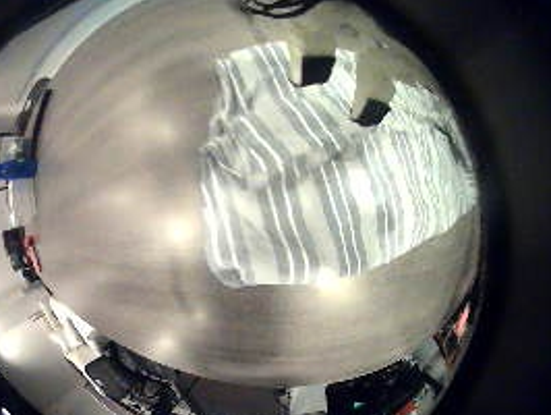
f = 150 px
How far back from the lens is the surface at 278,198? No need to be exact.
The surface at 278,198 lies at roughly 15 cm from the camera.
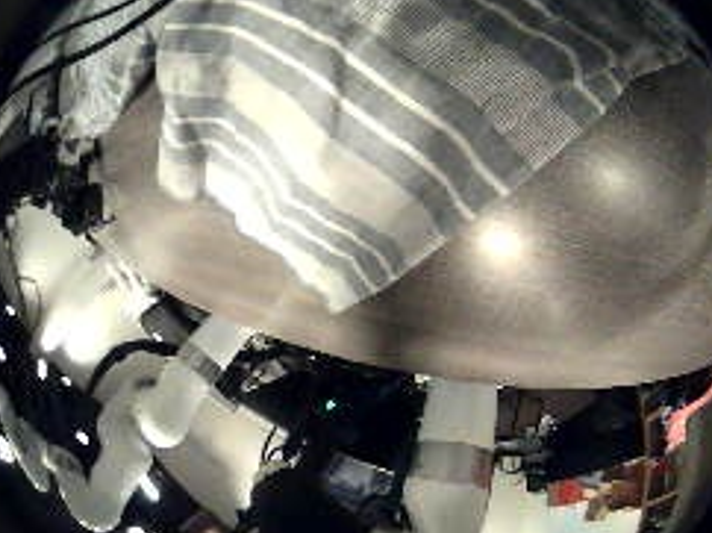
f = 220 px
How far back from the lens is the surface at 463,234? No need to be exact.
The surface at 463,234 lies at roughly 9 cm from the camera.
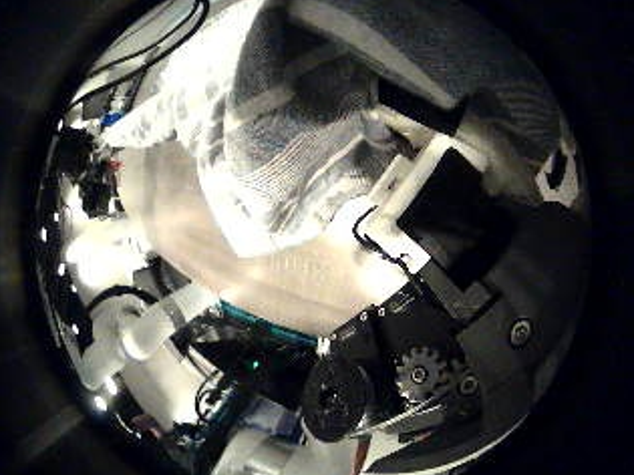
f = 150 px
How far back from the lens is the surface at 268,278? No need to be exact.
The surface at 268,278 lies at roughly 19 cm from the camera.
